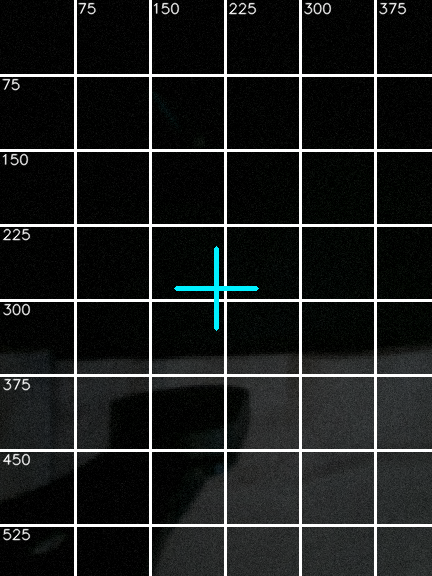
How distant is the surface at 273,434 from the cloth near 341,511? about 5.2 cm
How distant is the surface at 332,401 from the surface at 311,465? about 3.5 cm
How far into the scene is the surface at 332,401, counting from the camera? about 16.8 cm
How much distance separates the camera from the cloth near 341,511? about 16.3 cm
